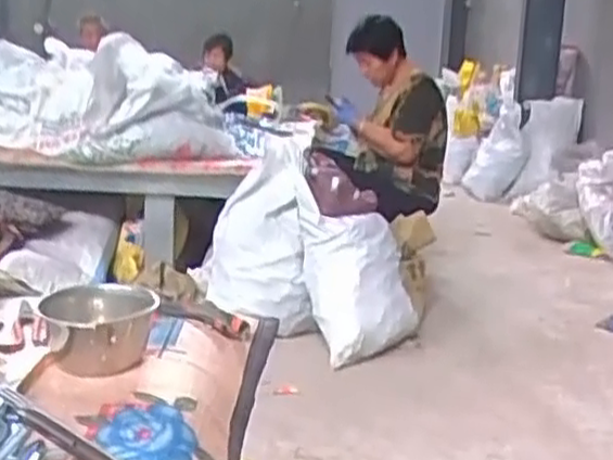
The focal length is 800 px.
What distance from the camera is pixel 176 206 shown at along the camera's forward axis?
2.588m

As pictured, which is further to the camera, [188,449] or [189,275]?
[189,275]

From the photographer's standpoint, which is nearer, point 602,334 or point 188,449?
point 188,449

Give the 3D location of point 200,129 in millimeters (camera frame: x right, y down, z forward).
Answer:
(-377, -356, 2814)

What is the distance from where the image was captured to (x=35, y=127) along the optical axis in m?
2.490

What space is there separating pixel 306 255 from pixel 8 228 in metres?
0.942

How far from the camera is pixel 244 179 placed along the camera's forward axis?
2628 mm

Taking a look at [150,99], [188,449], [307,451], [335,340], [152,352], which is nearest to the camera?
[188,449]

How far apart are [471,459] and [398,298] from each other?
0.684 metres

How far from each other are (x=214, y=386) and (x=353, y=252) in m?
1.586

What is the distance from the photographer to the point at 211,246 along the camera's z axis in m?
2.554

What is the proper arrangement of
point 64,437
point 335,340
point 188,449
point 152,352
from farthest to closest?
point 335,340 > point 152,352 > point 188,449 > point 64,437

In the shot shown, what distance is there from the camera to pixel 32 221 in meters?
2.477

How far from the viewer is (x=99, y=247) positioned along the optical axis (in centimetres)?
259.0

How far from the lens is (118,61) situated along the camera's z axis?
2.425 metres

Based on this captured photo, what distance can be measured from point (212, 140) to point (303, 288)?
800 millimetres

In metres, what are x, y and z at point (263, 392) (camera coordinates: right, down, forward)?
(-0.111, 0.415, 2.035)

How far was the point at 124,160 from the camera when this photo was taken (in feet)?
8.064

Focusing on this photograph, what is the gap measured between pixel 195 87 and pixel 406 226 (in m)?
0.881

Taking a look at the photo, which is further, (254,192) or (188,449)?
(254,192)

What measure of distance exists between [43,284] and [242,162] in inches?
30.11

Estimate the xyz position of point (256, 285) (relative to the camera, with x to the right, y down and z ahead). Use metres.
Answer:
(-0.148, 0.166, 2.364)

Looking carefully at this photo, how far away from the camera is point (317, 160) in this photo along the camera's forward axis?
255.4 centimetres
